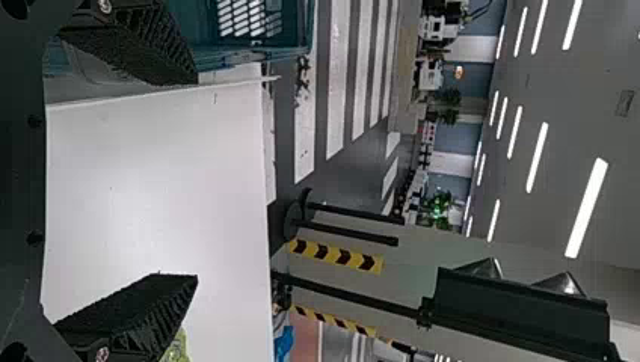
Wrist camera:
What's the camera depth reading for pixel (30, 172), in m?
0.118

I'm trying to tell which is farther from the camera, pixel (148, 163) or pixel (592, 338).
pixel (592, 338)

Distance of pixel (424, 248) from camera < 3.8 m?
Yep

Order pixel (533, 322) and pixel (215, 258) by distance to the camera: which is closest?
pixel (215, 258)

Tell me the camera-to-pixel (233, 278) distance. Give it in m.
0.645

